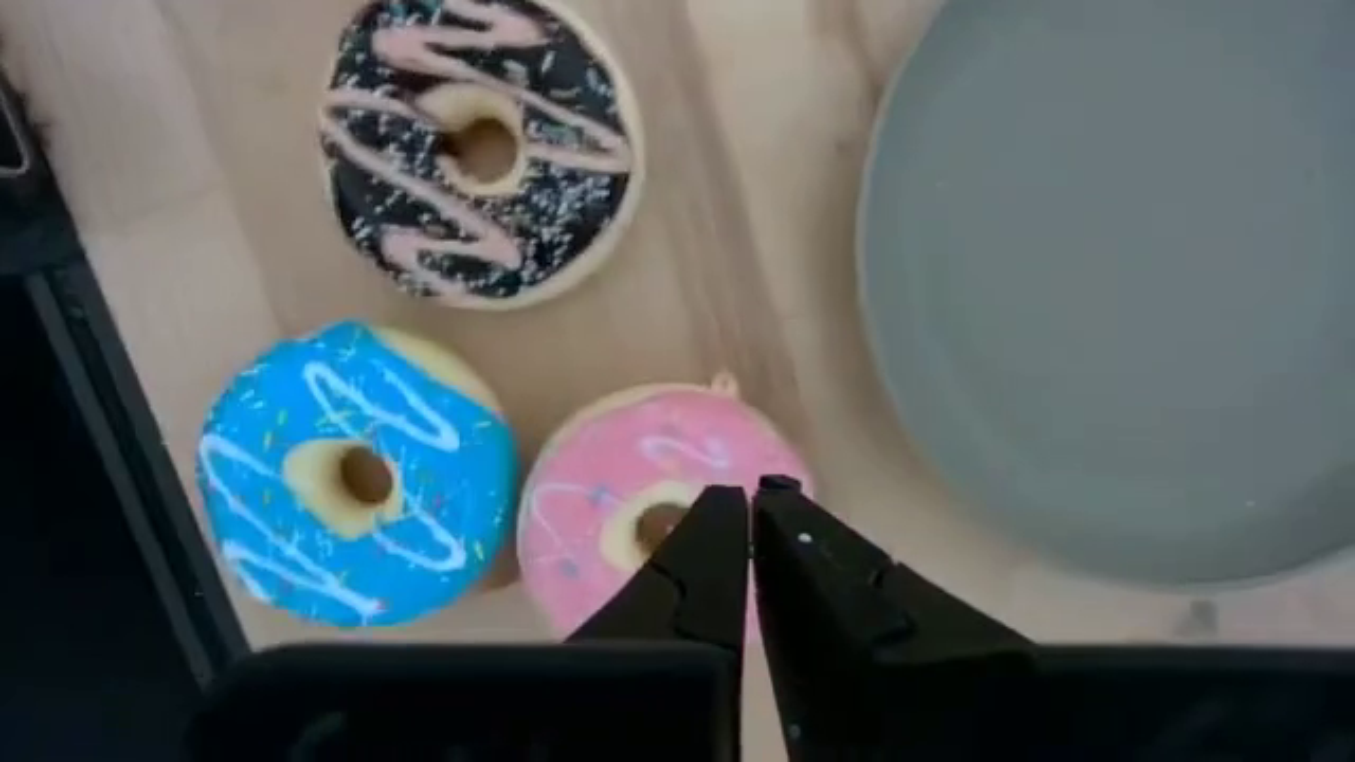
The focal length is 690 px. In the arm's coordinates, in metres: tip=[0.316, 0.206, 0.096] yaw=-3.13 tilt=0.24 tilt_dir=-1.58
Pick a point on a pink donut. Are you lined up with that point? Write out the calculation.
Pink donut: at (665, 441)
Going straight down, the gripper lands at: (719, 421)
Offset right in the image ≈ -0.014 m
Offset up in the image ≈ -0.006 m
Image right, in the arm's axes = (cos(yaw), sin(yaw)) = (cos(-3.13), sin(-3.13)) = (-1.000, -0.012)
Image up, in the arm's axes = (-sin(yaw), cos(yaw)) = (0.012, -1.000)
Move = offset right × image right + offset up × image up = -0.014 × (-1.000, -0.012) + (-0.006) × (0.012, -1.000) = (0.014, 0.006) m
Target = tip + move = (0.316, 0.206) + (0.014, 0.006) = (0.330, 0.212) m
Distance to move = √(0.014² + 0.006²) = 0.015 m
Lined up (within 0.02 m)? 0.015 < 0.02, so yes
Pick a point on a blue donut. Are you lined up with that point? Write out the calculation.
Blue donut: at (335, 390)
Going straight down, the gripper lands at: (719, 421)
Offset right in the image ≈ -0.099 m
Offset up in the image ≈ 0.008 m
Image right, in the arm's axes = (cos(yaw), sin(yaw)) = (cos(-3.13), sin(-3.13)) = (-1.000, -0.012)
Image up, in the arm's axes = (-sin(yaw), cos(yaw)) = (0.012, -1.000)
Move = offset right × image right + offset up × image up = -0.099 × (-1.000, -0.012) + 0.008 × (0.012, -1.000) = (0.099, -0.007) m
Target = tip + move = (0.316, 0.206) + (0.099, -0.007) = (0.415, 0.199) m
Distance to move = √(0.099² + (-0.007)²) = 0.099 m
Lined up (within 0.02 m)? 0.099 ≥ 0.02, so no
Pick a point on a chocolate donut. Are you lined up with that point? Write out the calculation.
Chocolate donut: at (481, 244)
Going straight down, the gripper lands at: (719, 421)
Offset right in the image ≈ -0.060 m
Offset up in the image ≈ 0.046 m
Image right, in the arm's axes = (cos(yaw), sin(yaw)) = (cos(-3.13), sin(-3.13)) = (-1.000, -0.012)
Image up, in the arm's axes = (-sin(yaw), cos(yaw)) = (0.012, -1.000)
Move = offset right × image right + offset up × image up = -0.060 × (-1.000, -0.012) + 0.046 × (0.012, -1.000) = (0.061, -0.045) m
Target = tip + move = (0.316, 0.206) + (0.061, -0.045) = (0.377, 0.161) m
Distance to move = √(0.061² + (-0.045)²) = 0.076 m
Lined up (within 0.02 m)? 0.076 ≥ 0.02, so no
